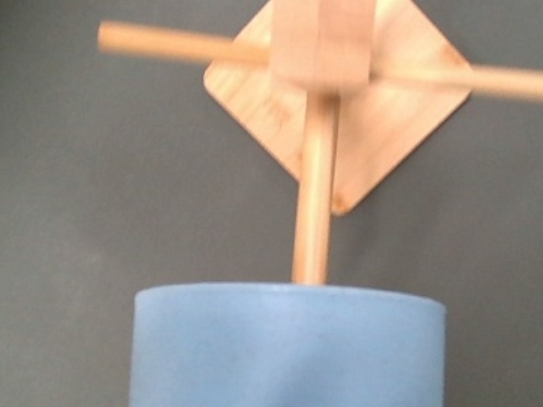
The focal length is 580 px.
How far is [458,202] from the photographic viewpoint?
0.48 metres

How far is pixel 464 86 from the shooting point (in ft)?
0.76

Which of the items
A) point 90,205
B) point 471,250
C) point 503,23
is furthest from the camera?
point 90,205

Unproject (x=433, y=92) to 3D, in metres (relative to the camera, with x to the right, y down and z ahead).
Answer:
(0.131, -0.090, 0.465)

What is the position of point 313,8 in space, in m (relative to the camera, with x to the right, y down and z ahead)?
(0.010, -0.046, 0.141)

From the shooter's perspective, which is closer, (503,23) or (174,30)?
(503,23)

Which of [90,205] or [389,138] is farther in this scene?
[90,205]

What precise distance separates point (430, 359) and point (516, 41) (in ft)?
1.35

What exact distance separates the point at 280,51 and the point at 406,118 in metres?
0.35

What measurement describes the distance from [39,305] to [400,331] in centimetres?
49.8

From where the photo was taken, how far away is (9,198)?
20.76 inches

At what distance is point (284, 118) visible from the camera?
0.48 m

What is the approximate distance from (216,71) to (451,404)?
361 millimetres

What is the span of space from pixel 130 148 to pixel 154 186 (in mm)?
37

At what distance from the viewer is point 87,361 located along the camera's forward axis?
545mm

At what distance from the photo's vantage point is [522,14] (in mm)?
453

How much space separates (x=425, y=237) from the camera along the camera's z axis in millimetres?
490

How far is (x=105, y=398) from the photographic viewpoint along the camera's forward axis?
550 mm

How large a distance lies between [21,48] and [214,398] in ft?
1.55

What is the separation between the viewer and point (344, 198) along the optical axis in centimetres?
48.6

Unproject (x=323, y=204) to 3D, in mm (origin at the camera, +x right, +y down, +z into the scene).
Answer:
(15, 0, 167)

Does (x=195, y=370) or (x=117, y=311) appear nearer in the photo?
(x=195, y=370)

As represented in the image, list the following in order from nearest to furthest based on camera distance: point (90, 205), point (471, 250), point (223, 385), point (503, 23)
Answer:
point (223, 385) → point (503, 23) → point (471, 250) → point (90, 205)
